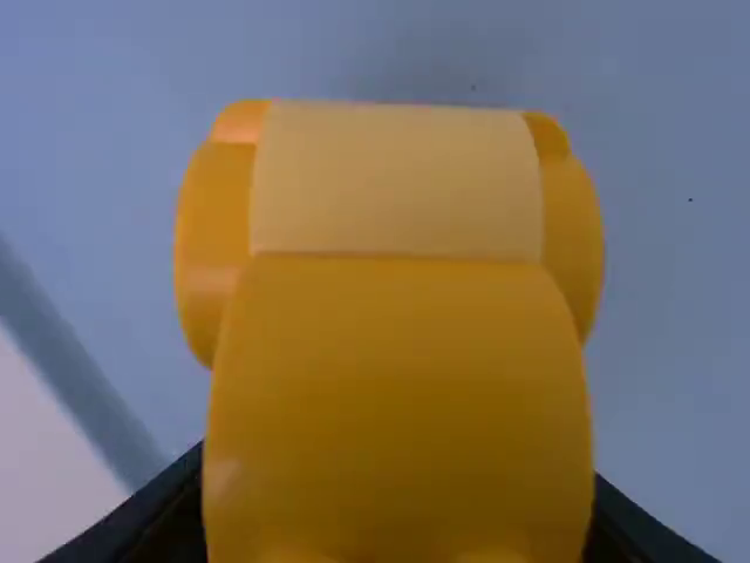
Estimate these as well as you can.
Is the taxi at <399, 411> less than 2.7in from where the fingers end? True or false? true
